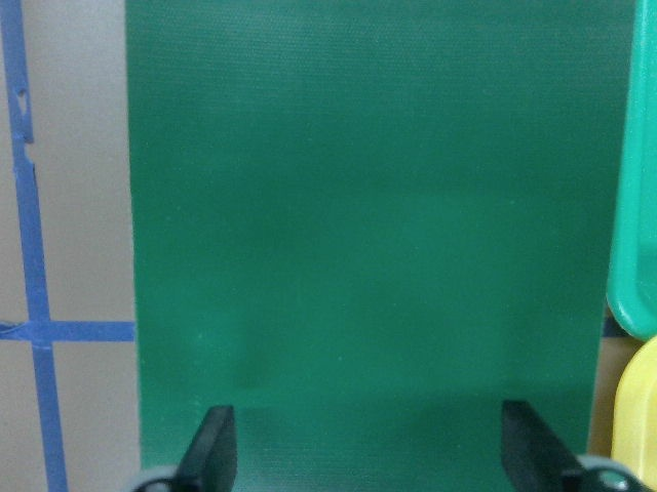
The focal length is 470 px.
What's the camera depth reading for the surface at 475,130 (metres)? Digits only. 0.143
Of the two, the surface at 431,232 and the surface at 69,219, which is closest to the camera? surface at 431,232
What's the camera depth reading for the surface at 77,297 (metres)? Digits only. 0.224
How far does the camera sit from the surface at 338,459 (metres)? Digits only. 0.158
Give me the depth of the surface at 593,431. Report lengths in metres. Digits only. 0.226
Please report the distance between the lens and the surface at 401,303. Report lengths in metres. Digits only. 0.150
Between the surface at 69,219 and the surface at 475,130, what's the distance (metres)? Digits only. 0.183
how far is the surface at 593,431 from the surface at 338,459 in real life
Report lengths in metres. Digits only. 0.141
